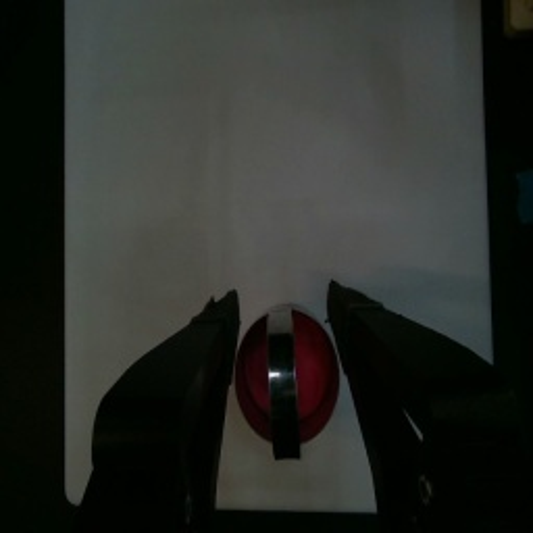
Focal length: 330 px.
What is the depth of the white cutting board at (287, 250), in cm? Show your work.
True size ≈ 28.2 cm
Edge pixels: (67, 250), (486, 250)
Apparent size = 486 − 67 = 419 px
Distance from the camera = focal length × true size / apparent size = 330 × 28.2 / 419 = 22.2 cm
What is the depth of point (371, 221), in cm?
21.4
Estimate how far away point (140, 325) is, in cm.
22.4
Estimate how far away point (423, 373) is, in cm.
7.6
